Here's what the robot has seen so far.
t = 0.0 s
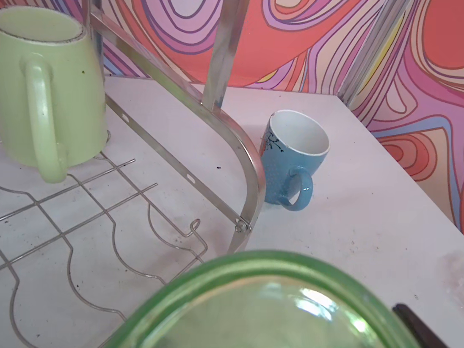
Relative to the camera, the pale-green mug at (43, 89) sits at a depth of 22.3 cm.
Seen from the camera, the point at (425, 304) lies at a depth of 33.9 cm.
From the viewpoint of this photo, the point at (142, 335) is 7.0 cm away.
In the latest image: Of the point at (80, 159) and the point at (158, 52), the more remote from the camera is the point at (158, 52).
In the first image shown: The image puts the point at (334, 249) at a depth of 36.4 cm.
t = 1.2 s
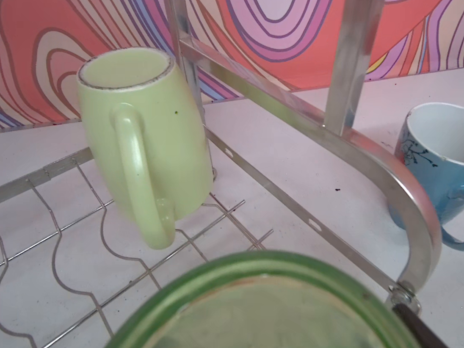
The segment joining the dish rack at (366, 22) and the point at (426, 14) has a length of 49.9 cm.
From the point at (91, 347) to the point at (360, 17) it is 26.8 cm.
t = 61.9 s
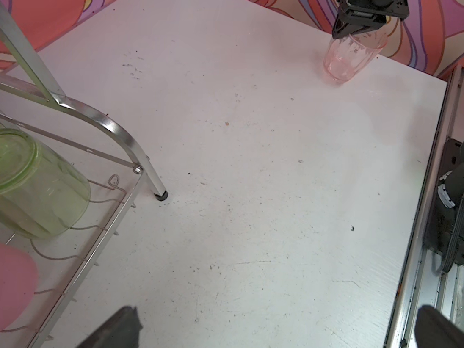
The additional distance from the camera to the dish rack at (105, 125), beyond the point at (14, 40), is 5.1 cm.
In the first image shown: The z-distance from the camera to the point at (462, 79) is 48.6 cm.
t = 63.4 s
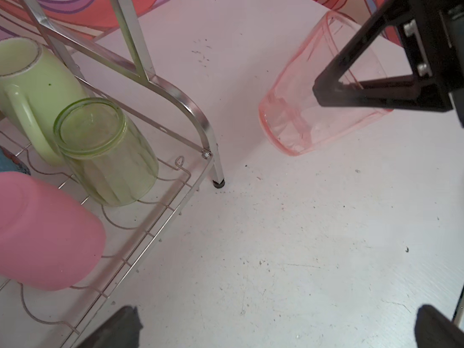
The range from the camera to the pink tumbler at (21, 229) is 23.6 cm.
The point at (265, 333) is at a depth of 32.3 cm.
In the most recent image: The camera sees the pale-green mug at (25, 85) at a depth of 31.2 cm.
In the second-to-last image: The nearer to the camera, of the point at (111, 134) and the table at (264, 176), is the point at (111, 134).
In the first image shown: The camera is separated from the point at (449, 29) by 50.0 cm.
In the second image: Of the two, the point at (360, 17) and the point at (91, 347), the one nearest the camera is the point at (360, 17).
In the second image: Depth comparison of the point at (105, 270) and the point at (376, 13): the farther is the point at (105, 270).
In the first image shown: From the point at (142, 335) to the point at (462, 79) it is 66.1 cm.
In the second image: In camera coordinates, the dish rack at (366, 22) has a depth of 10.5 cm.
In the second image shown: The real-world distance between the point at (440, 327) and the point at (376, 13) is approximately 23.4 cm.
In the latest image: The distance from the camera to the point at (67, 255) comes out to 27.8 cm.
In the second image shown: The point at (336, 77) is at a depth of 12.6 cm.
